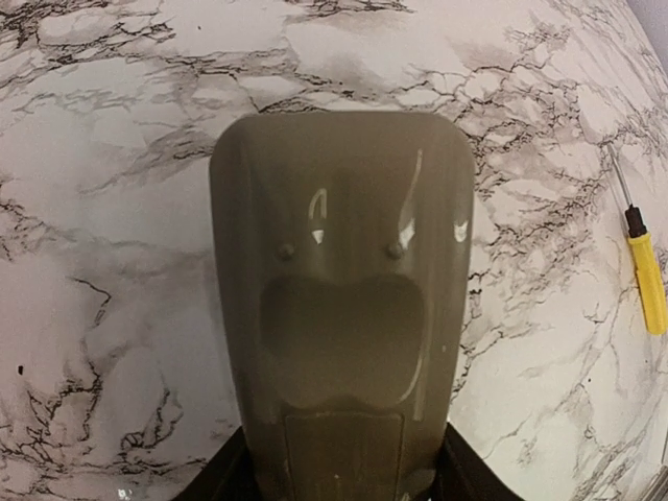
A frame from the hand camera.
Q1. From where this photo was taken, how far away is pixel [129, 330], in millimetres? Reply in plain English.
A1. I'd estimate 96 millimeters.

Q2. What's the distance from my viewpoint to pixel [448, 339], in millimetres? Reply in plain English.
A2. It's 65 millimeters away.

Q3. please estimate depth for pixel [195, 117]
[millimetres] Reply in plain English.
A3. 112 millimeters from the camera.

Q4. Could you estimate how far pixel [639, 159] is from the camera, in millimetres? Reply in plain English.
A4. Roughly 227 millimeters.

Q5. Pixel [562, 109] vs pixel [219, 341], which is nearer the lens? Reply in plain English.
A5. Pixel [219, 341] is in front.

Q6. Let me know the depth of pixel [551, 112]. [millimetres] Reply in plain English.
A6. Approximately 182 millimeters.

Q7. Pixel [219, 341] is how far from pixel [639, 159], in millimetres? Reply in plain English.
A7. ~346 millimeters

